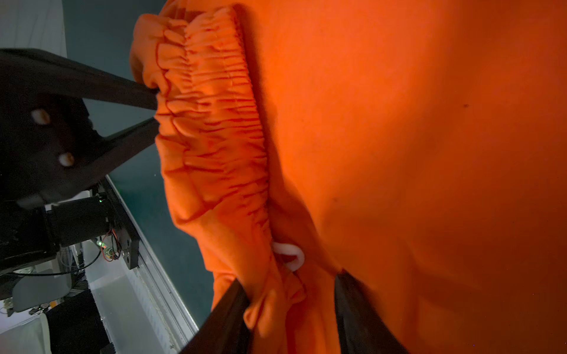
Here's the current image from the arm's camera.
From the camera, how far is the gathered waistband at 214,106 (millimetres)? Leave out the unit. 97
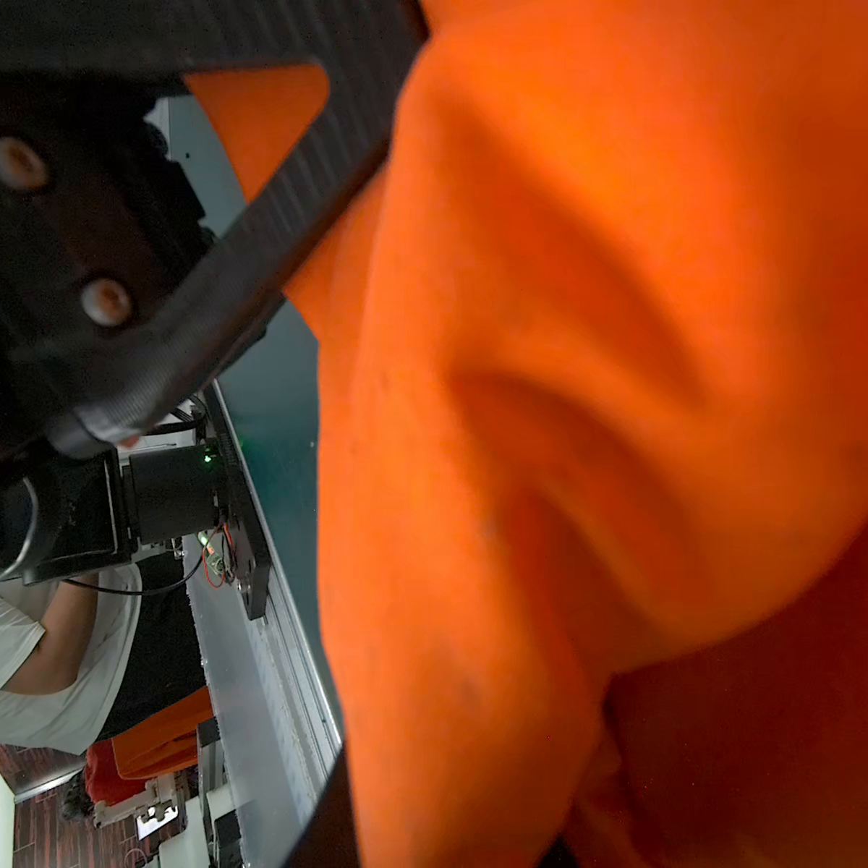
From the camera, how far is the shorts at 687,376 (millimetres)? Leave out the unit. 47
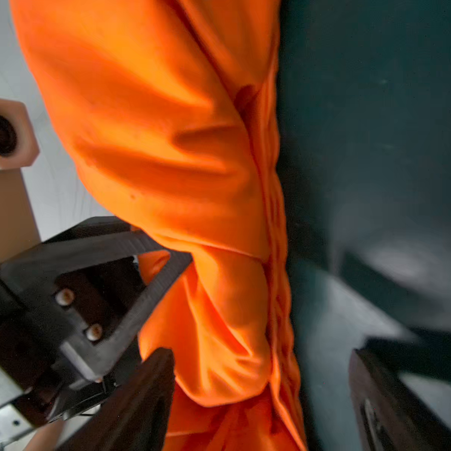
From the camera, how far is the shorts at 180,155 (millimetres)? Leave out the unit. 83
